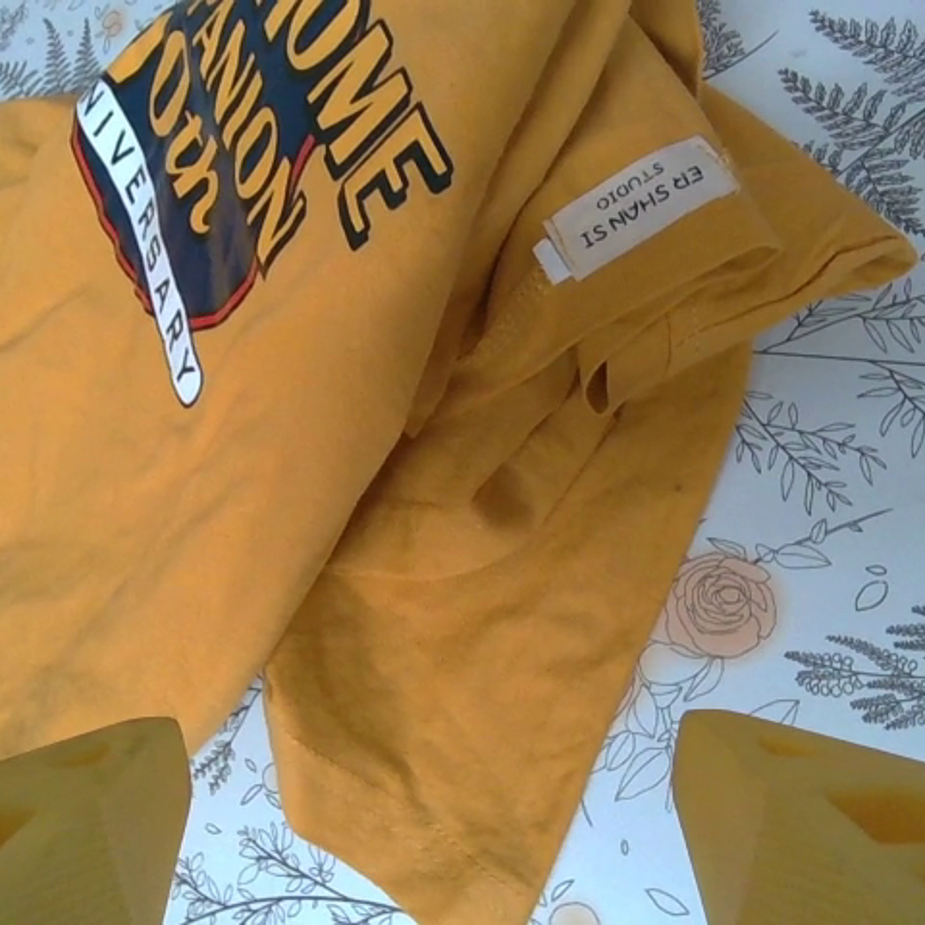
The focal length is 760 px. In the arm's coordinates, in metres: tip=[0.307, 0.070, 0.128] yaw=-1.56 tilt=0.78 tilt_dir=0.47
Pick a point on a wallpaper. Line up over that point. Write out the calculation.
Wallpaper: pixel (850, 602)
Going straight down, the gripper lands at: (604, 694)
Gap right in the picture ≈ 0.059 m
Gap up in the picture ≈ 0.020 m
Picture right, in the arm's axes = (cos(yaw), sin(yaw)) = (cos(-1.56), sin(-1.56)) = (0.011, -1.000)
Picture up, in the arm's axes = (-sin(yaw), cos(yaw)) = (1.000, 0.011)
Move = gap right × picture right + gap up × picture up = 0.059 × (0.011, -1.000) + 0.020 × (1.000, 0.011) = (0.021, -0.059) m
Target = tip + move = (0.307, 0.070) + (0.021, -0.059) = (0.328, 0.011) m
Distance to move = √(0.021² + (-0.059)²) = 0.063 m
Lined up already (within 0.02 m)? 0.063 ≥ 0.02, so no
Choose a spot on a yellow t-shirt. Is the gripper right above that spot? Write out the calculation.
Yellow t-shirt: pixel (311, 351)
Going straight down, the gripper lands at: (604, 694)
Gap right in the picture ≈ -0.046 m
Gap up in the picture ≈ 0.077 m
Picture right, in the arm's axes = (cos(yaw), sin(yaw)) = (cos(-1.56), sin(-1.56)) = (0.011, -1.000)
Picture up, in the arm's axes = (-sin(yaw), cos(yaw)) = (1.000, 0.011)
Move = gap right × picture right + gap up × picture up = -0.046 × (0.011, -1.000) + 0.077 × (1.000, 0.011) = (0.076, 0.047) m
Target = tip + move = (0.307, 0.070) + (0.076, 0.047) = (0.383, 0.117) m
Distance to move = √(0.076² + 0.047²) = 0.089 m
Lined up (within 0.02 m)? 0.089 ≥ 0.02, so no
